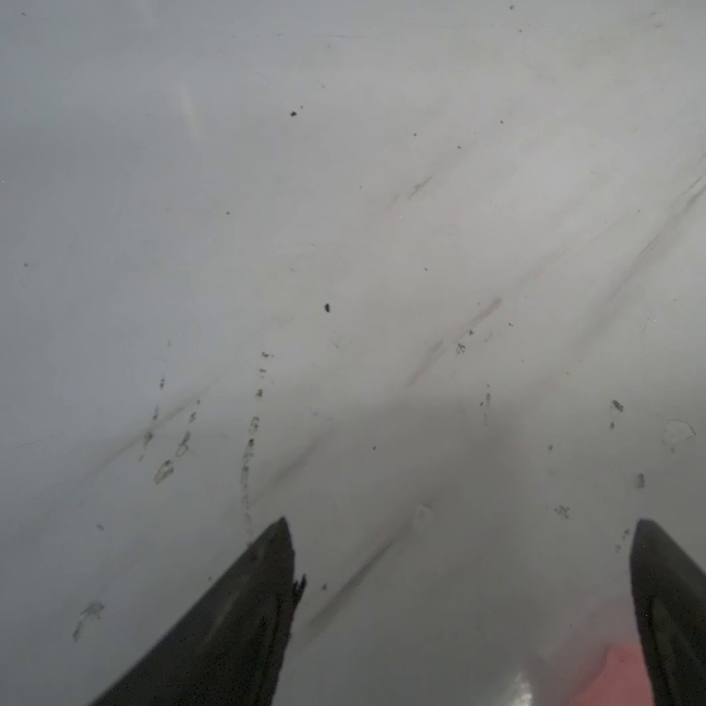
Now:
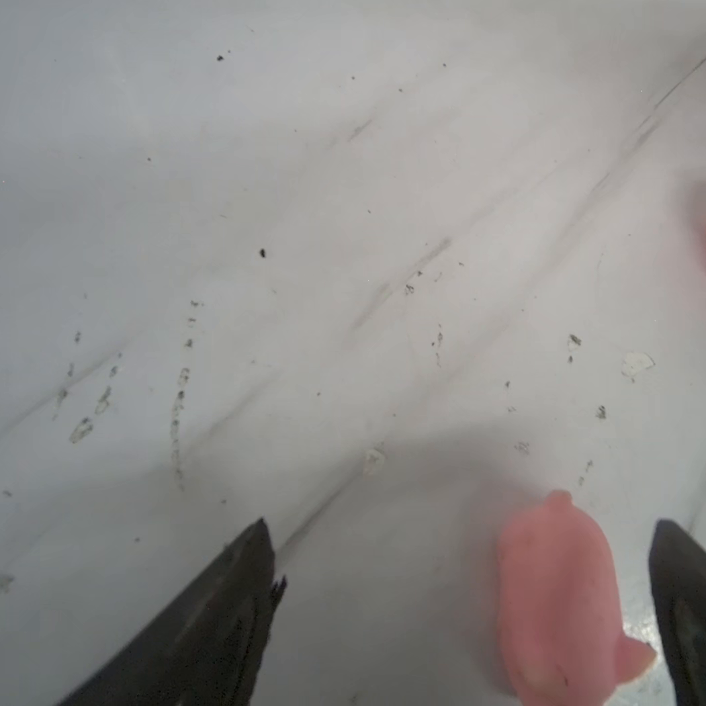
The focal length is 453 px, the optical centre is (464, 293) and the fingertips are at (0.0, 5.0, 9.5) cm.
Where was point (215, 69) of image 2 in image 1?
[287, 124]
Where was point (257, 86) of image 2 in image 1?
[325, 142]
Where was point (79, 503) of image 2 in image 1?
[160, 540]
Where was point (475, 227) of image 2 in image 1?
[525, 288]
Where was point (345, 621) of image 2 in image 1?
[391, 669]
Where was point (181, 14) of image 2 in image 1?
[258, 69]
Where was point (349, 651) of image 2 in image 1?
[394, 698]
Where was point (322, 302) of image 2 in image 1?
[380, 358]
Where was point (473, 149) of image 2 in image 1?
[526, 208]
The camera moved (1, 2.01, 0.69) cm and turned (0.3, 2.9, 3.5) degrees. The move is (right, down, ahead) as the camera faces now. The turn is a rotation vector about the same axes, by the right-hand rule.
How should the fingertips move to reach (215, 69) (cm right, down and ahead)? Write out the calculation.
Same point in image 1: (287, 124)
Lens distortion: small
With the camera's turn undone = (287, 124) rotated by (-0.3, -2.9, -3.5) degrees = (250, 135)
Disparity in y = 135 − 69 = 66 px
Pixels from centre = 135 − 293 = -158 px
Depth = (focal length × move down − pixels from centre × move ahead) / disparity = (453 × 2.01 − (-158) × 0.69) / 66 = (910.53 − (-109.02)) / 66 = 1019.55 / 66 = 15.4 cm
Right of the camera ≈ -8.4 cm
Down from the camera ≈ -7.2 cm
From the fingertips = (right, down, depth) − fingertips = (-8.4, -7.2, 15.4) − (0.0, 5.0, 9.5) = (-8.4, -12.2, 5.9) cm
Between the fingers? no
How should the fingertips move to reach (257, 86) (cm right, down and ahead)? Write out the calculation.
Same point in image 1: (325, 142)
Lens distortion: small
With the camera's turn undone = (325, 142) rotated by (-0.3, -2.9, -3.5) degrees = (291, 152)
Disparity in y = 152 − 86 = 66 px
Pixels from centre = 152 − 293 = -141 px
Depth = (focal length × move down − pixels from centre × move ahead) / disparity = (453 × 2.01 − (-141) × 0.69) / 66 = (910.53 − (-97.29)) / 66 = 1007.82 / 66 = 15.3 cm
Right of the camera ≈ -7.0 cm
Down from the camera ≈ -6.6 cm
From the fingertips = (right, down, depth) − fingertips = (-7.0, -6.6, 15.3) − (0.0, 5.0, 9.5) = (-7.0, -11.6, 5.8) cm
Between the fingers? no
